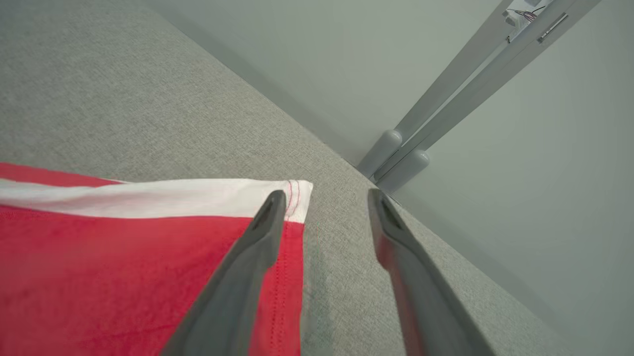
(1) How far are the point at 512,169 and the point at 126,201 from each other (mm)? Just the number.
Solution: 509
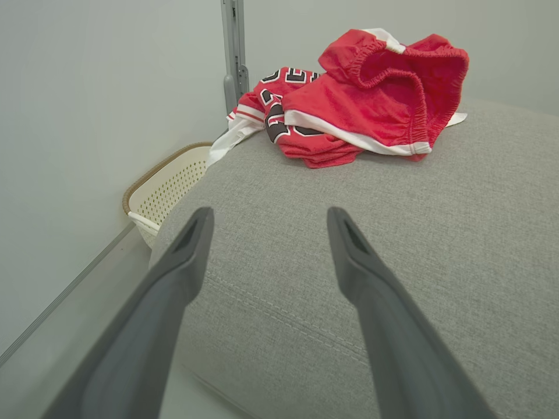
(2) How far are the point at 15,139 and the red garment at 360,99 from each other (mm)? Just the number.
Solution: 462
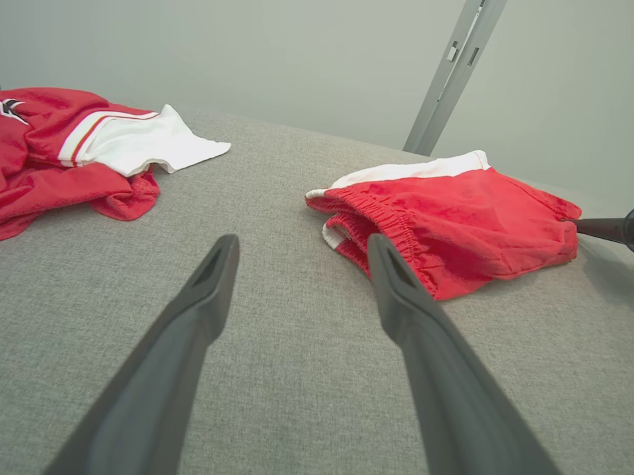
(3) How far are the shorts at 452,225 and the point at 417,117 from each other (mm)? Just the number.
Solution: 616
